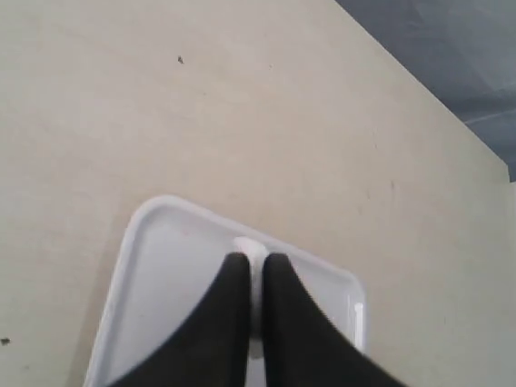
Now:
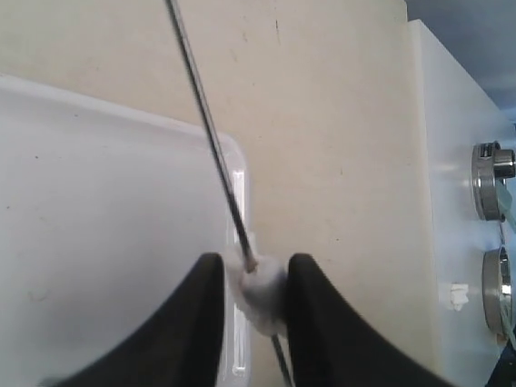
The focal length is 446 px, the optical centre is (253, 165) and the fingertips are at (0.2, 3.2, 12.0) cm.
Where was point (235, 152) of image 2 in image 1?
[356, 288]
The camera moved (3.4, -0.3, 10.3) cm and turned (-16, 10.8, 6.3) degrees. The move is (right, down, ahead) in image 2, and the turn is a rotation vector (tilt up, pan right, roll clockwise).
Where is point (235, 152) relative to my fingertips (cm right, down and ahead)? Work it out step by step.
Same point in image 1: (356, 288)
Lens distortion: small
Without the rotation = (356, 288) rotated by (16, -10.8, -6.3) degrees = (273, 152)
Disparity in x = 273 - 235 = 38 px
Pixels from centre = 273 - 253 = 20 px
Depth = (focal length × move right - pixels from centre × move ahead) / disparity = (446 × 3.4 - 20 × 10.3) / 38 = (1516.4 - 206) / 38 = 1310.4 / 38 = 34.5 cm
Right of the camera = (x - centre x) × depth / focal length = (235 - 253) × 34.5 / 446 = -1.4 cm
Down from the camera = (y - centre y) × depth / focal length = (152 - 165) × 34.5 / 446 = -1.0 cm
Offset = (right, down, depth) - fingertips = (-1.4, -1.0, 34.5) - (0.2, 3.2, 12.0) = (-1.6, -4.2, 22.5) cm
Is that point where the fingertips would close? no
